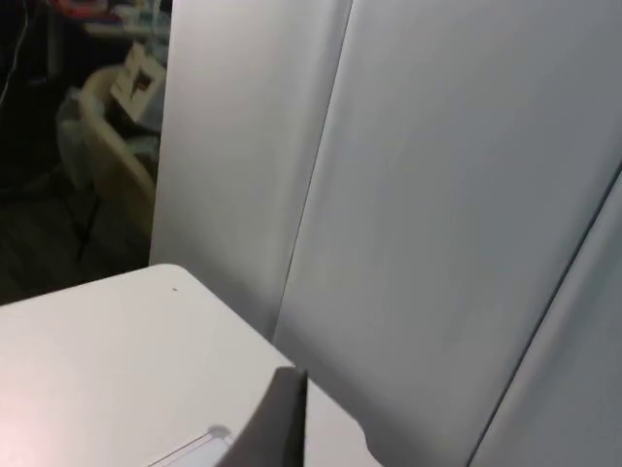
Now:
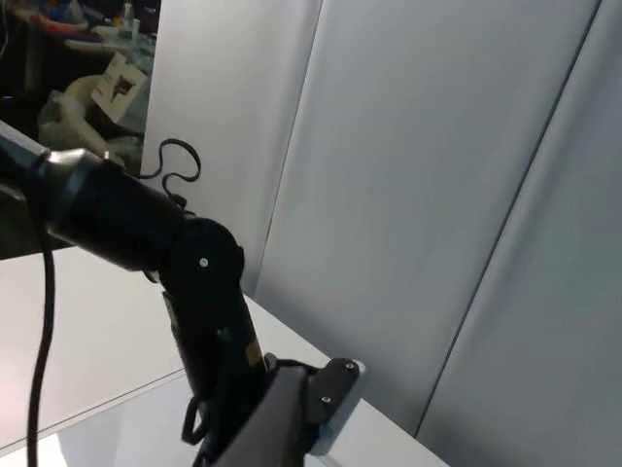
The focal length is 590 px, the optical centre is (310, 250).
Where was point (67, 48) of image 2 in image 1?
[86, 34]
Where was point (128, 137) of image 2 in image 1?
[149, 137]
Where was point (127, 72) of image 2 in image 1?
[146, 65]
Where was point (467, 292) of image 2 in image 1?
[512, 359]
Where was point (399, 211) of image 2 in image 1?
[435, 262]
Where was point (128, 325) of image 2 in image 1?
[139, 382]
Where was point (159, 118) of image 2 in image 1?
[174, 136]
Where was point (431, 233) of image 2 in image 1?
[471, 289]
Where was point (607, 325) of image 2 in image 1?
out of view
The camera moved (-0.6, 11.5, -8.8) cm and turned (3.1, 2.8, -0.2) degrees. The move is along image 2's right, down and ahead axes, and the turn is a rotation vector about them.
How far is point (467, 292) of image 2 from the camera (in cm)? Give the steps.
In image 1: (512, 359)
Lens distortion: small
Corrected for the turn = (512, 359) rotated by (-3.1, -2.8, 0.2) degrees = (482, 391)
Shift in y = 391 - 292 = 99 px
Pixels from centre = 391 - 250 = 141 px
Depth = (focal length * move down - pixels from centre * move ahead) / shift = (590 * 11.5 - 141 * (-8.8)) / 99 = (6785 - (-1240.8)) / 99 = 8025.8 / 99 = 81.1 cm
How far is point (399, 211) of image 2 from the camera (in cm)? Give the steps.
In image 1: (435, 262)
Lens distortion: small
Corrected for the turn = (435, 262) rotated by (-3.1, -2.8, 0.2) degrees = (405, 294)
Shift in y = 294 - 211 = 83 px
Pixels from centre = 294 - 250 = 44 px
Depth = (focal length * move down - pixels from centre * move ahead) / shift = (590 * 11.5 - 44 * (-8.8)) / 83 = (6785 - (-387.2)) / 83 = 7172.2 / 83 = 86.4 cm
